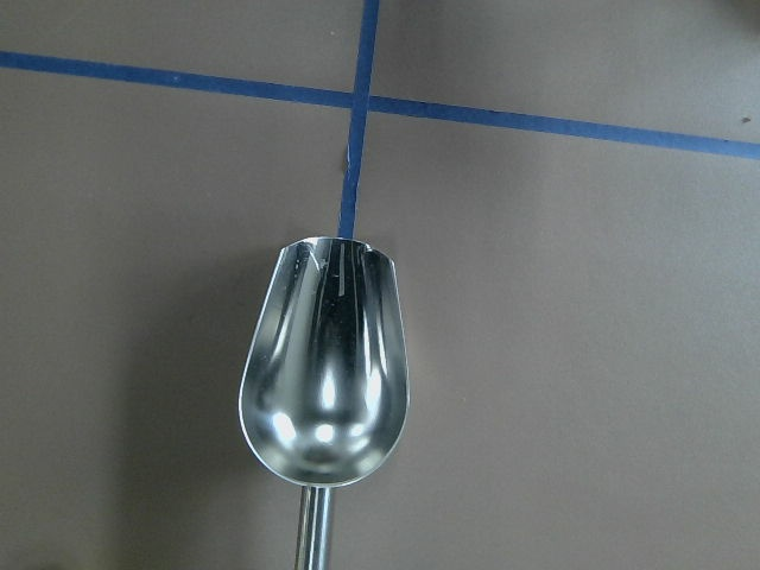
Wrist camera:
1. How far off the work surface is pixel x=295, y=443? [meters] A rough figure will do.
0.04 m.
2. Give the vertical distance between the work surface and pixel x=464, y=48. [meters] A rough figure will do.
0.00 m.
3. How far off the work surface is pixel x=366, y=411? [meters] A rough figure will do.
0.03 m.
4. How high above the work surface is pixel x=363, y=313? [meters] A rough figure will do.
0.02 m.
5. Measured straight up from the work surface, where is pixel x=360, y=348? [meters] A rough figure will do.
0.03 m.
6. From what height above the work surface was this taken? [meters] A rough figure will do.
0.36 m.
